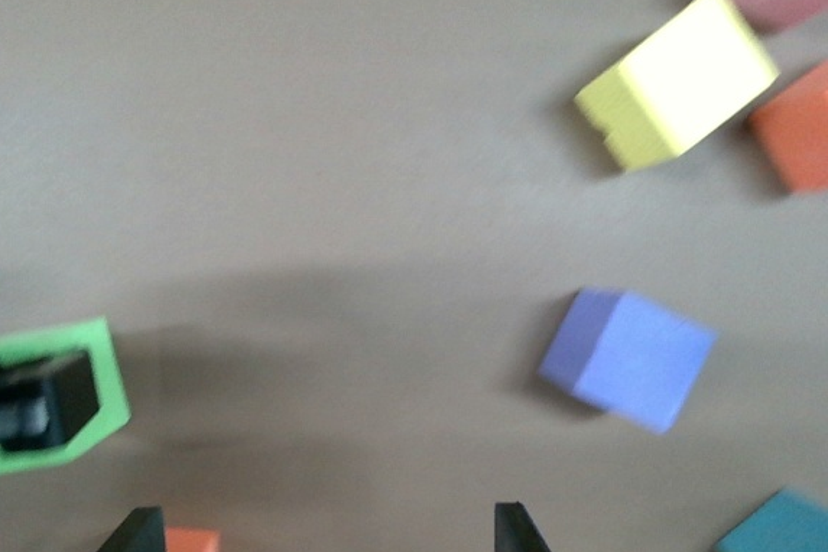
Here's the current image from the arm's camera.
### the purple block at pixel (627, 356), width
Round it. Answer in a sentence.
To fit around the purple block at pixel (627, 356), the fingers should spread 8 cm.

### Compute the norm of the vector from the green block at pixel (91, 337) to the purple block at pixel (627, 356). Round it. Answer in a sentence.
From the green block at pixel (91, 337) to the purple block at pixel (627, 356) it is 32 cm.

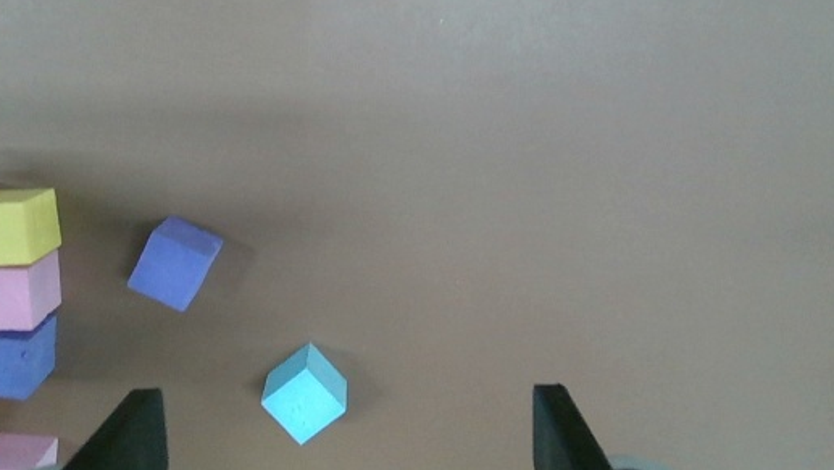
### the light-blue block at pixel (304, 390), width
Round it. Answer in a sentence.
To fit around the light-blue block at pixel (304, 390), the fingers should spread 8 cm.

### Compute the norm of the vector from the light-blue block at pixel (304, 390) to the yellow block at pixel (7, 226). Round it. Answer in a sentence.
From the light-blue block at pixel (304, 390) to the yellow block at pixel (7, 226) it is 31 cm.

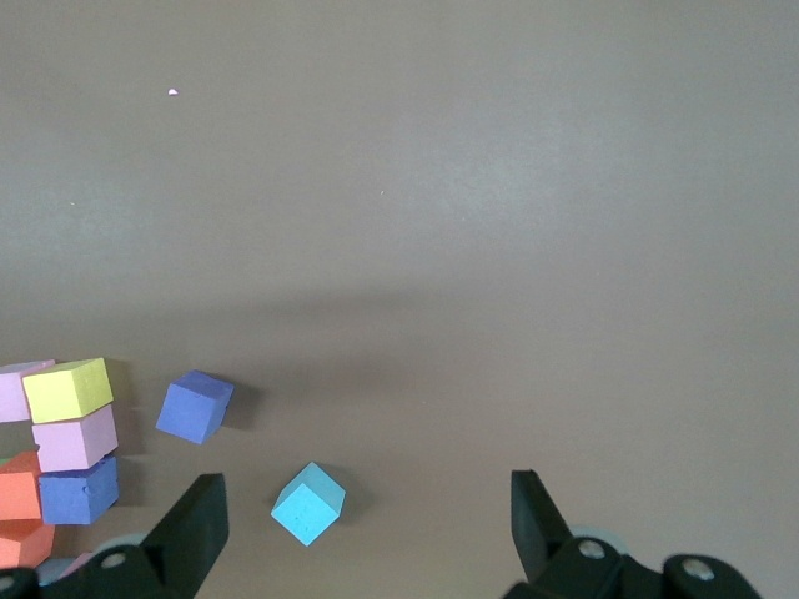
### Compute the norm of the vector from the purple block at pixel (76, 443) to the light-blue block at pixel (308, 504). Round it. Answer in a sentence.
From the purple block at pixel (76, 443) to the light-blue block at pixel (308, 504) it is 29 cm.

